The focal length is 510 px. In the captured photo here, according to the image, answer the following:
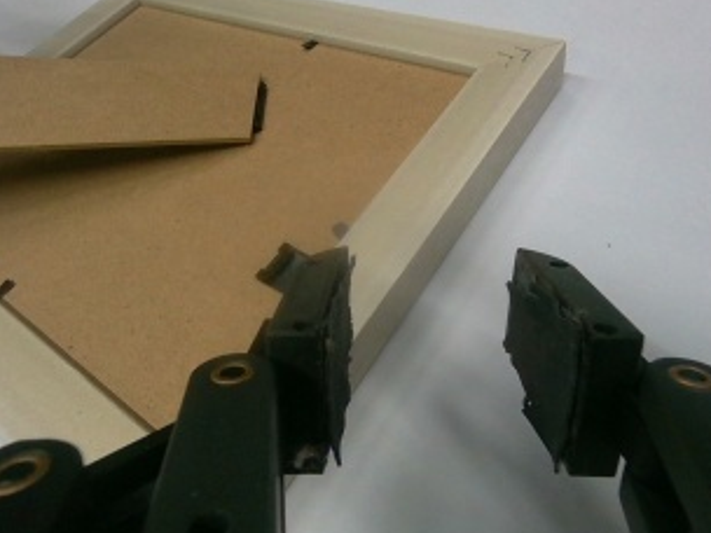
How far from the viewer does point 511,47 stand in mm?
178

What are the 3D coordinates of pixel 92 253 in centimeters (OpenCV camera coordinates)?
(-9.0, -0.4, 17.8)

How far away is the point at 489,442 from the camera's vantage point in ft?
0.408

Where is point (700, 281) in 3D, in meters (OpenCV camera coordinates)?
(0.094, 0.004, 0.133)

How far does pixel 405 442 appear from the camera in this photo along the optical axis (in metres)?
0.130

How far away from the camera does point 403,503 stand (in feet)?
0.399

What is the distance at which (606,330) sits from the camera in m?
0.071

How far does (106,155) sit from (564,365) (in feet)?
0.641

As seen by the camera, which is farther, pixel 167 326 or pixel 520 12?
pixel 520 12

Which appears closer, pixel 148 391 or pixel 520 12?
pixel 148 391

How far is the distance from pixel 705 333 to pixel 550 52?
0.104 meters

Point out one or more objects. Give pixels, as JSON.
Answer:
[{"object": "small black turn clip", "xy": [284, 265]}]

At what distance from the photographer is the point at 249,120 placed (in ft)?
0.627

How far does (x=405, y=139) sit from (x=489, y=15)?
0.098 meters

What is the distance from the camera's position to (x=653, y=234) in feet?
0.473

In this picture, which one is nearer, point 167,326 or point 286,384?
point 286,384

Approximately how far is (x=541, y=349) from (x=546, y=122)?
12.1 centimetres

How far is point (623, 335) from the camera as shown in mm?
68
